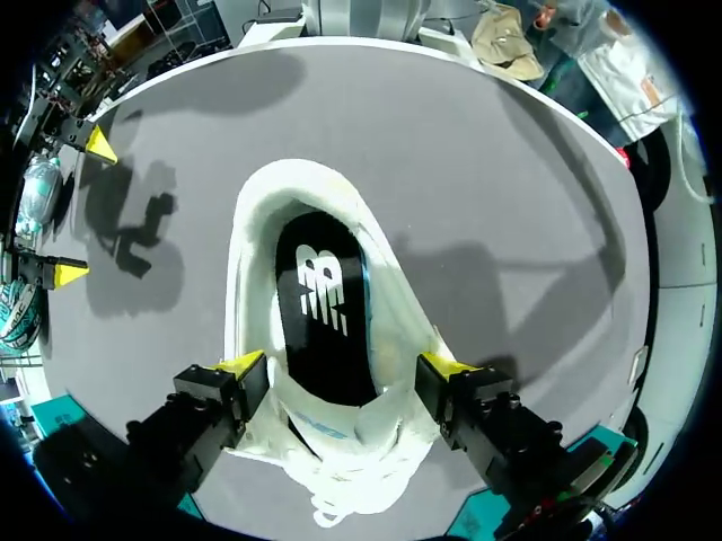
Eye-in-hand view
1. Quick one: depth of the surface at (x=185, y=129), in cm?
Roughly 20.3 centimeters
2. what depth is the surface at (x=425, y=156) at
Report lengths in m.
Roughly 0.210 meters
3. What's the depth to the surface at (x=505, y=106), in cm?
Roughly 22.8 centimeters
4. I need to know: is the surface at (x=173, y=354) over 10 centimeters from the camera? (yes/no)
Yes
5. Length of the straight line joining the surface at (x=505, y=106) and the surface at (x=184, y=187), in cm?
Roughly 42.5 centimeters
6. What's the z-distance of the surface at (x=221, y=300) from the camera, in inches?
Roughly 7.5 inches
